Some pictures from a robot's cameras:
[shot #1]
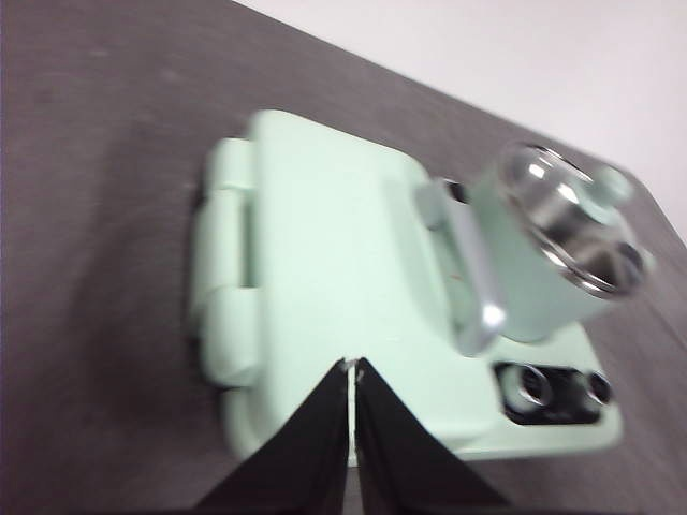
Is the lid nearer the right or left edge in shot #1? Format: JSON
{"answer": "right"}
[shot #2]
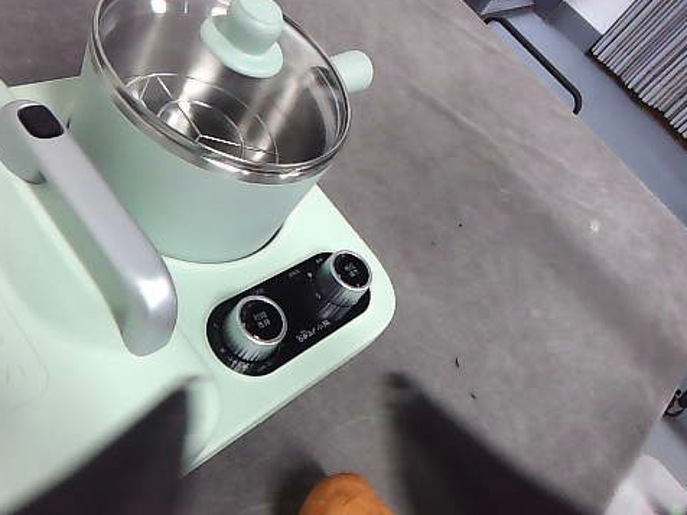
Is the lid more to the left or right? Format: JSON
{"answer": "left"}
